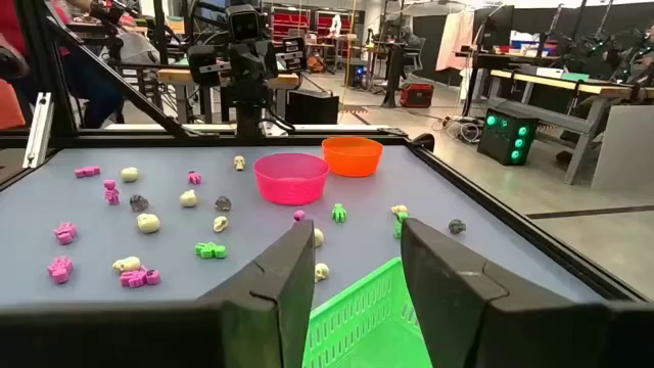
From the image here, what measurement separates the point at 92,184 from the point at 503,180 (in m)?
2.74

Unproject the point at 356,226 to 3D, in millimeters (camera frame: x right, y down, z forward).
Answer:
(41, 57, 435)

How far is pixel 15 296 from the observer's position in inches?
11.53

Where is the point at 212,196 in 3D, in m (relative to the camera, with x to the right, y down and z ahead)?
(-0.164, 0.020, 0.485)

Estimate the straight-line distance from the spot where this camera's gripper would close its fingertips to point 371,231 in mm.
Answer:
324

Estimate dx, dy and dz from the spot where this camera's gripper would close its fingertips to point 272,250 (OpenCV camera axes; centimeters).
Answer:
(-2.3, -0.2, -2.8)

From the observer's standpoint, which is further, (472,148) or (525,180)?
(472,148)

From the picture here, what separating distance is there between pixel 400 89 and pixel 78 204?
4.08 meters

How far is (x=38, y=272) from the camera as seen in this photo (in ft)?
1.05

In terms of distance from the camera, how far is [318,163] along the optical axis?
0.56 m

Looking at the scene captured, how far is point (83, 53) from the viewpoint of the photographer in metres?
0.57

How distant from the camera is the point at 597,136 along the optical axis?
232.6 cm

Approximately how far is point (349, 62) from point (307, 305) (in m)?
4.57

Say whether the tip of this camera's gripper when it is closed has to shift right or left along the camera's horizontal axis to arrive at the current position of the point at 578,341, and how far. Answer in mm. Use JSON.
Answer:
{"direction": "right", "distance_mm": 21}

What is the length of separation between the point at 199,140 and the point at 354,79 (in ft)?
13.11

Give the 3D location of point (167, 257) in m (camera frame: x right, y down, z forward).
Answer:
(-0.169, 0.079, 0.355)

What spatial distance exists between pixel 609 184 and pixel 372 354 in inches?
120.08

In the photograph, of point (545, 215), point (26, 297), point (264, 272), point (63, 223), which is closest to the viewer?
point (264, 272)

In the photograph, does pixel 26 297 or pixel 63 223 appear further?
pixel 63 223

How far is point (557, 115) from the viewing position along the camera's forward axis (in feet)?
7.82

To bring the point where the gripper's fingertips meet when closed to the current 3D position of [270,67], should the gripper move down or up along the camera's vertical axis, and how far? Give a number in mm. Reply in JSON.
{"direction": "up", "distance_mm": 201}

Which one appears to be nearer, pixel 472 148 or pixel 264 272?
pixel 264 272

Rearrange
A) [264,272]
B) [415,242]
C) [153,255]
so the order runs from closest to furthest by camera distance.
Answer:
[264,272] → [415,242] → [153,255]

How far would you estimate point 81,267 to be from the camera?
13.07 inches

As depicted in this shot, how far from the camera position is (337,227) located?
0.43m

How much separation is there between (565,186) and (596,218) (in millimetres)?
489

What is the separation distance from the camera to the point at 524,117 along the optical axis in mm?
2566
